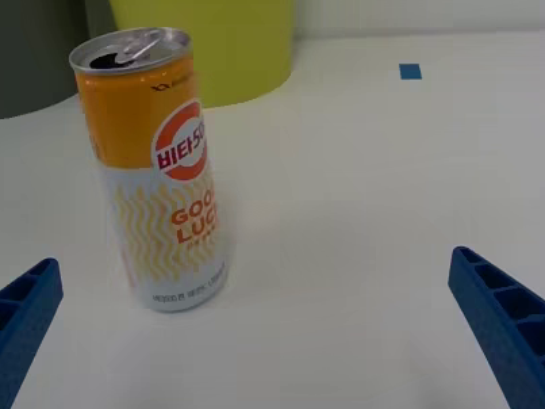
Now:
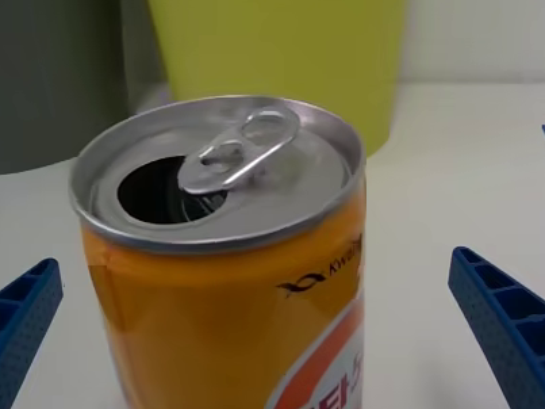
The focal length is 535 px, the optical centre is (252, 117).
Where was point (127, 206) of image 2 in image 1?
[94, 67]
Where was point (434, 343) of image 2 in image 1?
[289, 187]
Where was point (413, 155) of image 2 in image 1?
[302, 88]
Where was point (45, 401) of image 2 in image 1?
[51, 231]
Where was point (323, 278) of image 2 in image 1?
[169, 86]
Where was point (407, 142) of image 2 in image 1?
[300, 80]
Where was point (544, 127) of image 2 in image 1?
[400, 65]
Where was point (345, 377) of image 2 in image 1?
[189, 138]
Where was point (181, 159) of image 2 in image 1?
[116, 53]
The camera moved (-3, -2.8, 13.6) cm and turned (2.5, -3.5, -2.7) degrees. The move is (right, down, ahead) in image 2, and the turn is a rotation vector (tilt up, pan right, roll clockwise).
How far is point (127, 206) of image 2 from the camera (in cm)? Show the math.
Match in image 1: (94, 67)
Lens distortion: small
With the camera's turn undone = (94, 67) rotated by (-2.5, 3.5, 2.7) degrees = (131, 85)
Parallax in y = 85 − 206 = -121 px
Pixels from centre = 85 − 117 = -32 px
Depth = (focal length × move down − pixels from centre × move ahead) / parallax = (535 × (-2.8) − (-32) × 13.6) / (-121) = (-1498 − (-435.2)) / (-121) = -1062.8 / (-121) = 8.8 cm
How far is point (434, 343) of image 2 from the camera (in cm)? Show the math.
Match in image 1: (289, 187)
Lens distortion: small
With the camera's turn undone = (289, 187) rotated by (-2.5, 3.5, 2.7) degrees = (318, 214)
Parallax in y = 214 − 343 = -129 px
Pixels from centre = 214 − 117 = 97 px
Depth = (focal length × move down − pixels from centre × move ahead) / parallax = (535 × (-2.8) − 97 × 13.6) / (-129) = (-1498 − 1319.2) / (-129) = -2817.2 / (-129) = 21.8 cm
